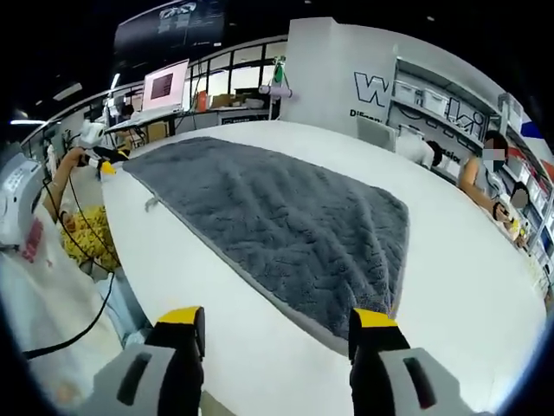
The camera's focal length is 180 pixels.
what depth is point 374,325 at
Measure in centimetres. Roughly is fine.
Around 8 centimetres
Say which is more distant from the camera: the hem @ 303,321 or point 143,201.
Point 143,201
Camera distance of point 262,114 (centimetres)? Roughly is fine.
Around 246 centimetres
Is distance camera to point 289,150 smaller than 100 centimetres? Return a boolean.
True
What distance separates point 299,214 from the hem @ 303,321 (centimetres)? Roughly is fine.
Around 14 centimetres
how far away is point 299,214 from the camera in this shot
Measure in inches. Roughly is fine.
Around 10 inches
